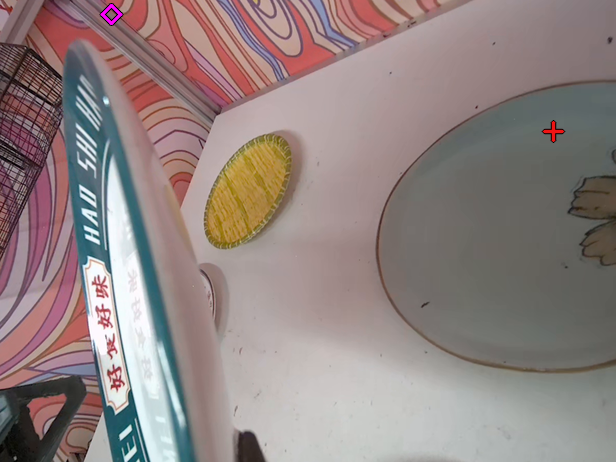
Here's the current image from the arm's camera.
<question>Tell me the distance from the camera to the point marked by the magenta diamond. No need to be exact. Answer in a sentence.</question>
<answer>Its depth is about 24 inches.</answer>
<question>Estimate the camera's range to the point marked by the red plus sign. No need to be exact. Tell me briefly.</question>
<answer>About 13 inches.</answer>
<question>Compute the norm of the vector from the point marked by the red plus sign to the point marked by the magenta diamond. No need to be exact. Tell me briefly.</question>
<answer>Roughly 27 inches.</answer>
